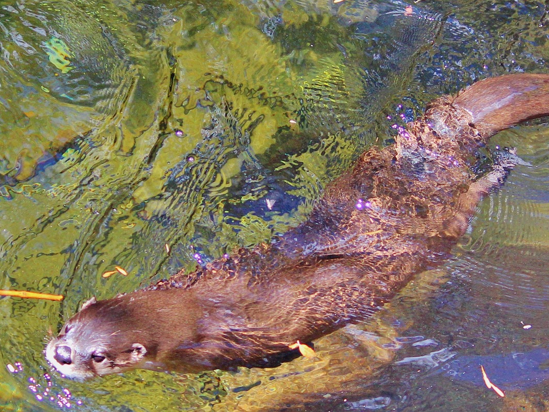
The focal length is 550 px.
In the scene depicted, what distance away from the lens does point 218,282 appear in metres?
3.19

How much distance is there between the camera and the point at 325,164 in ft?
12.1

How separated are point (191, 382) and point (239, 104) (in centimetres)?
182

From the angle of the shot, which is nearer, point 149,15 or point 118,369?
point 118,369

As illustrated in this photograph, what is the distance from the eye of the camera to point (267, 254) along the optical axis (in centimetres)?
332

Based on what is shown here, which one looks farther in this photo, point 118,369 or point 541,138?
point 541,138

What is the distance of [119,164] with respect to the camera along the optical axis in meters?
3.53

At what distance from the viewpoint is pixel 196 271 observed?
3346 millimetres

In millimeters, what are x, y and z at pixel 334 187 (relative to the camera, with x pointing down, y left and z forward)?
(-120, -393, 3573)

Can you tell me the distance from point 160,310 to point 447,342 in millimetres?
1746

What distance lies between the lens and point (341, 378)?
3.30 meters

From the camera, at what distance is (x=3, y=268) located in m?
3.27

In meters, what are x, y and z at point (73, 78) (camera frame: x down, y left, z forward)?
(-0.82, 1.30, 3.57)

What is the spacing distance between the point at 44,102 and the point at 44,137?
23cm

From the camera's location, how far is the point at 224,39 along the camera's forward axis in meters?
3.74

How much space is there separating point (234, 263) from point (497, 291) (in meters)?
1.65

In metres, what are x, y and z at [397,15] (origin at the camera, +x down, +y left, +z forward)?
(-1.37, -0.89, 3.93)

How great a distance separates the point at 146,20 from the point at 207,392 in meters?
2.44

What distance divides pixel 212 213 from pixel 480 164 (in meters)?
1.78

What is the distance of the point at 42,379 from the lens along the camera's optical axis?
3.20 metres
